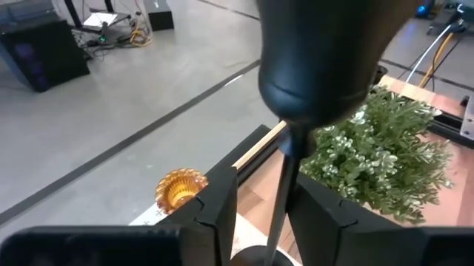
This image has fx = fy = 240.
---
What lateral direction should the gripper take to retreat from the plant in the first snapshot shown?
left

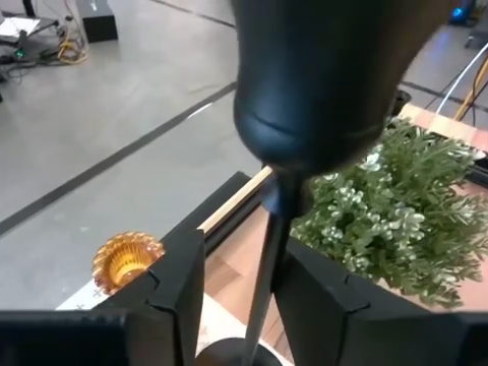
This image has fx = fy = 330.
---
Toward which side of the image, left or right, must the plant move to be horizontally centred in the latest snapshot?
left

